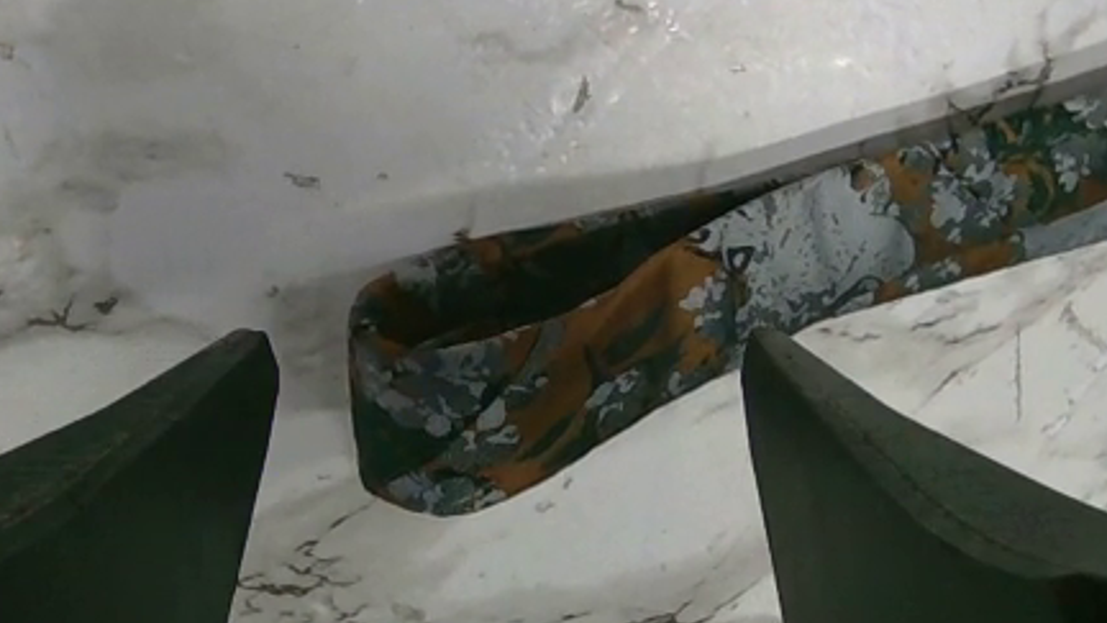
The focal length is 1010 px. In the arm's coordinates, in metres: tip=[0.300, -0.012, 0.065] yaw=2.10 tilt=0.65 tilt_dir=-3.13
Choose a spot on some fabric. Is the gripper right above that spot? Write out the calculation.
Fabric: at (513, 349)
Going straight down, the gripper lands at: (423, 243)
Error right in the image ≈ 0.006 m
Error up in the image ≈ -0.007 m
Image right, in the arm's axes = (cos(yaw), sin(yaw)) = (cos(2.10), sin(2.10)) = (-0.505, 0.863)
Image up, in the arm's axes = (-sin(yaw), cos(yaw)) = (-0.863, -0.505)
Move = error right × image right + error up × image up = 0.006 × (-0.505, 0.863) + (-0.007) × (-0.863, -0.505) = (0.003, 0.009) m
Goal = tip + move = (0.300, -0.012) + (0.003, 0.009) = (0.303, -0.003) m
Distance to move = √(0.003² + 0.009²) = 0.009 m
Lined up (within 0.02 m)? 0.009 < 0.02, so yes
